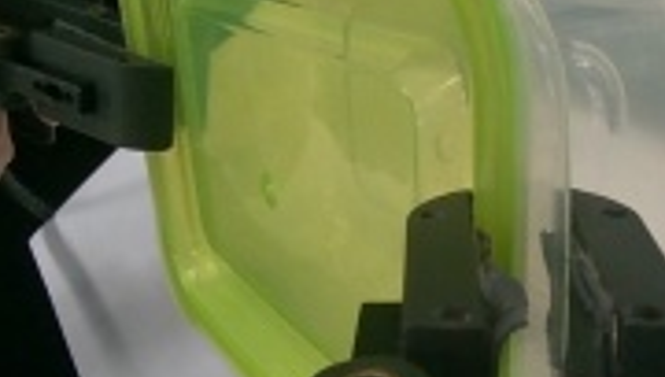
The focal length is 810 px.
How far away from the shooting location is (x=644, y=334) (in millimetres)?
67

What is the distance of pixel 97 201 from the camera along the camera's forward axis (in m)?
0.510

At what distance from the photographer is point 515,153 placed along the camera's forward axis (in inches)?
3.27

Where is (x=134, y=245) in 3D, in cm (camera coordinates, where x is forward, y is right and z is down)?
(44.3, -10.2, 3.1)

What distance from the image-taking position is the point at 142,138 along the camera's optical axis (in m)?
0.222

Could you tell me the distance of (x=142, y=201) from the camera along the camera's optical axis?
0.472 meters

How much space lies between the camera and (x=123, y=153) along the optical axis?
20.72 inches

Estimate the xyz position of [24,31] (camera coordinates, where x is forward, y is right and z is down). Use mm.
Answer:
(227, -80, -41)

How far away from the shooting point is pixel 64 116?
0.745 ft

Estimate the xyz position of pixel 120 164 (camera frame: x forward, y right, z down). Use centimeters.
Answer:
(52.2, -12.8, -1.4)

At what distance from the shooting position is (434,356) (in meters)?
0.069

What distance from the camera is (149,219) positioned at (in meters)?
0.451
